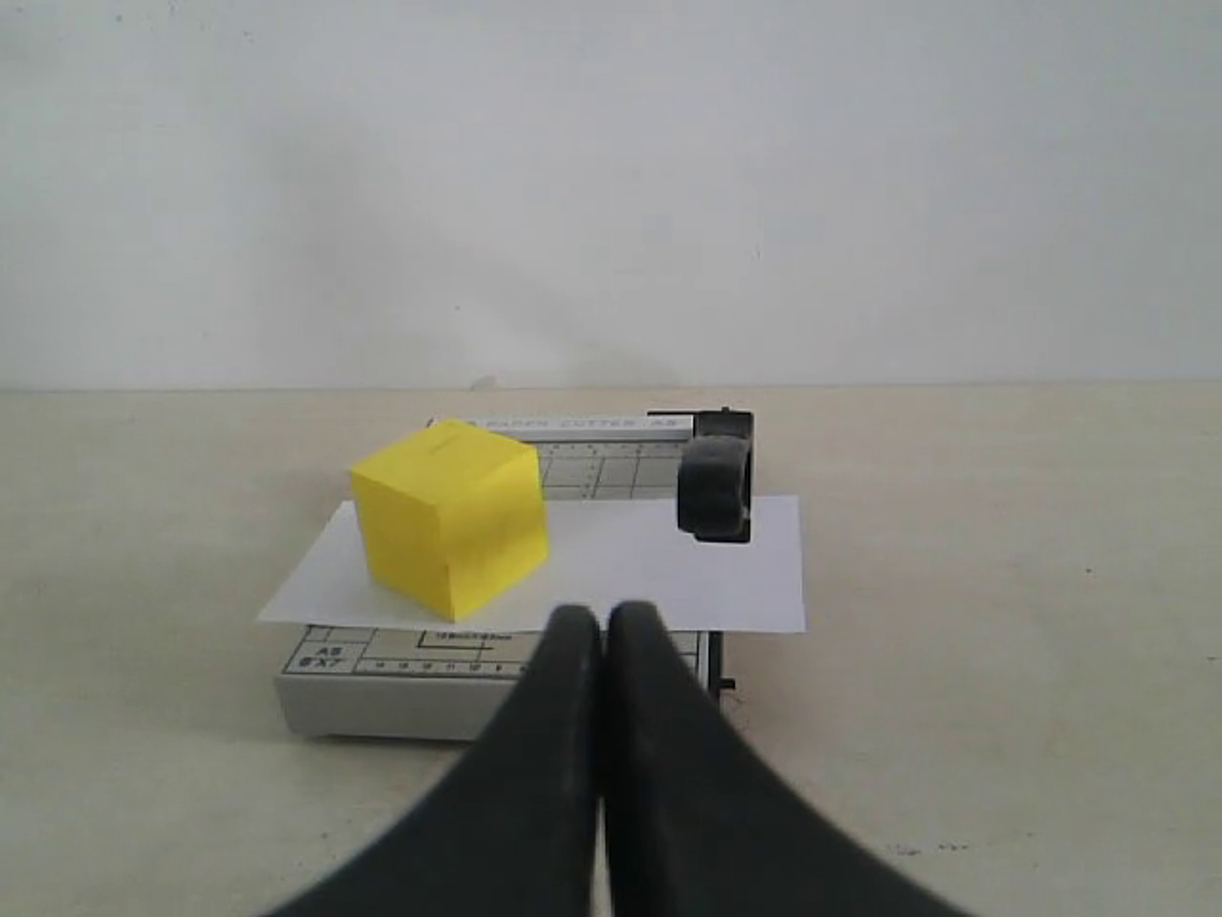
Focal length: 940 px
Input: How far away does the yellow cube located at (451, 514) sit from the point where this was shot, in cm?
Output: Close to 39.3 cm.
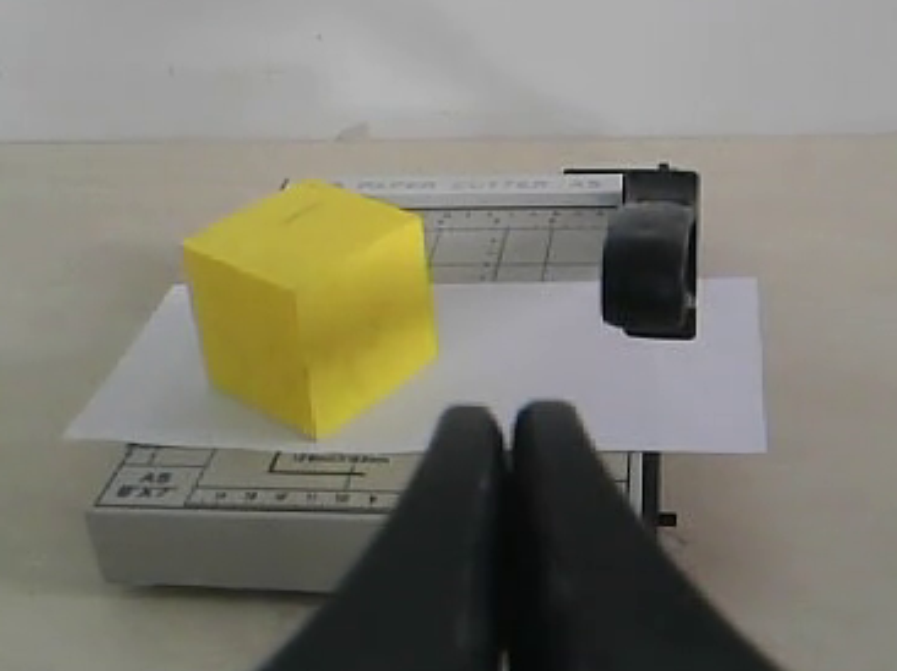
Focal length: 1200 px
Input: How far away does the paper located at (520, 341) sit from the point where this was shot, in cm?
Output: Close to 45.7 cm.
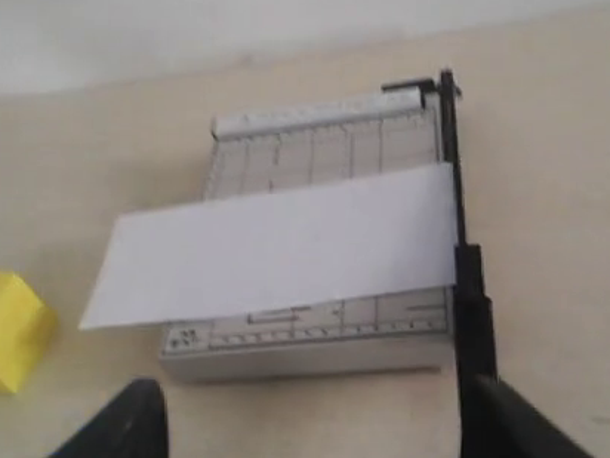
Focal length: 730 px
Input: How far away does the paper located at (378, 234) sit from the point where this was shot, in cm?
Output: Close to 46.4 cm.
